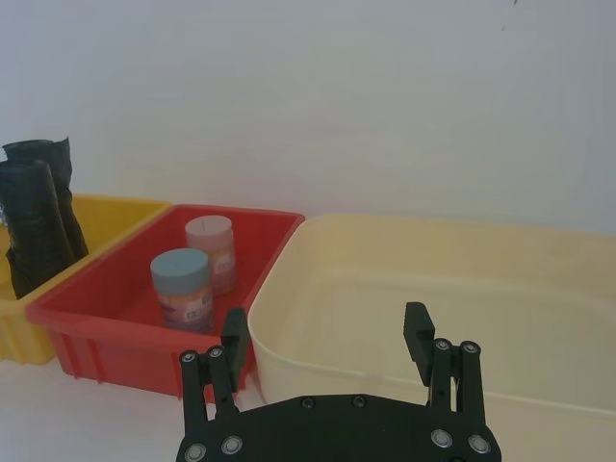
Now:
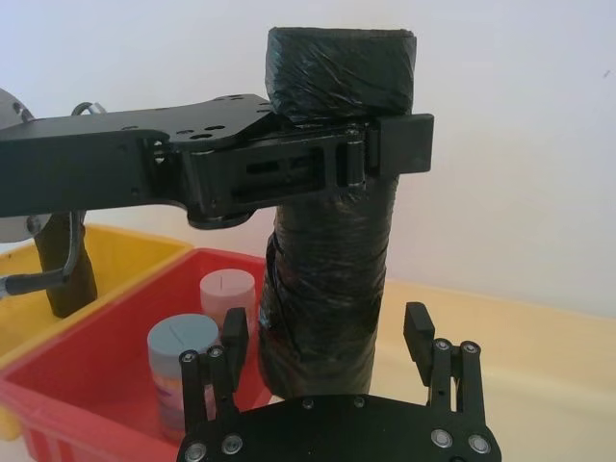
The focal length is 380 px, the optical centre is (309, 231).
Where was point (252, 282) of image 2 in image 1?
[230, 223]
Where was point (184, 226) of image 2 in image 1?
[160, 188]
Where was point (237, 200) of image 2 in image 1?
moved
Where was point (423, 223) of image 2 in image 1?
[369, 165]
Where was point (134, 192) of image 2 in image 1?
moved
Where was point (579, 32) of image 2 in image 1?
out of view
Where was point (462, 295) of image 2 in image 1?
[403, 219]
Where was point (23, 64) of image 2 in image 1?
out of view
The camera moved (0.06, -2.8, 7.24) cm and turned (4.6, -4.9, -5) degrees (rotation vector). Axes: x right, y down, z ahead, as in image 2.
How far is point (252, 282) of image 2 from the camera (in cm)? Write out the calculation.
In image 1: (230, 223)
Lens distortion: small
With the camera's turn undone = (230, 223) rotated by (-4.6, 4.9, 5) degrees = (263, 248)
Shift in y = 248 − 282 = -34 px
Pixels from centre = 248 − 231 = 17 px
Depth = (focal length × move down − pixels from centre × move ahead) / shift = (380 × (-2.8) − 17 × 7.24) / (-34) = (-1064 − 123.08) / (-34) = -1187.08 / (-34) = 34.9 cm
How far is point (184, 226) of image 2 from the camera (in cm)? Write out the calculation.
In image 1: (160, 188)
Lens distortion: small
With the camera's turn undone = (160, 188) rotated by (-4.6, 4.9, 5) degrees = (200, 208)
Shift in y = 208 − 226 = -18 px
Pixels from centre = 208 − 231 = -23 px
Depth = (focal length × move down − pixels from centre × move ahead) / shift = (380 × (-2.8) − (-23) × 7.24) / (-18) = (-1064 − (-166.52)) / (-18) = -897.48 / (-18) = 49.9 cm
